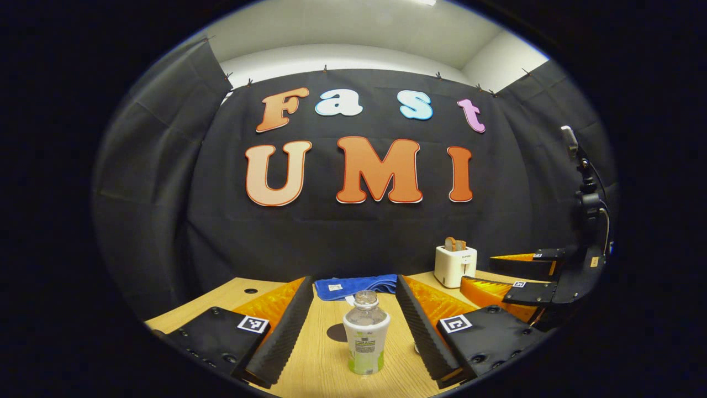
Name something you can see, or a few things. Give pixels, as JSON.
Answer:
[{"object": "clear plastic water bottle", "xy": [365, 335]}]

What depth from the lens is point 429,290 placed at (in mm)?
109

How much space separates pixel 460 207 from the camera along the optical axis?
2.232 feet

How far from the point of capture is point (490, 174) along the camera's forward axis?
0.68 meters

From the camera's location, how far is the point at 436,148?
70.1 cm

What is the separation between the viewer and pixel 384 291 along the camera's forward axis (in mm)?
523

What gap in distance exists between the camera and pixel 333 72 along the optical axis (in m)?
0.78

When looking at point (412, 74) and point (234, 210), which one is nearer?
point (234, 210)

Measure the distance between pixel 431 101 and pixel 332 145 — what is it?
0.63 m

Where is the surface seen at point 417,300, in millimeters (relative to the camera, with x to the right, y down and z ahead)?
(44, 75, 96)

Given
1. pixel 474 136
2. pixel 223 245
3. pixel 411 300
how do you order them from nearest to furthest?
pixel 411 300
pixel 223 245
pixel 474 136

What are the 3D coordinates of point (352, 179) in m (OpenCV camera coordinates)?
(-0.002, -0.095, 0.647)

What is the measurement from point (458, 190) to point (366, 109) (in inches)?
23.39

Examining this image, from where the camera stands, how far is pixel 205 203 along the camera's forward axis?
1.920 ft

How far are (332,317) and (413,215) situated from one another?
0.51 m

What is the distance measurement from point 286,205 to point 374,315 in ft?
1.81

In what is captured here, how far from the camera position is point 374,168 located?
65.8 centimetres

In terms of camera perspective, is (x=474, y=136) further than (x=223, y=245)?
Yes
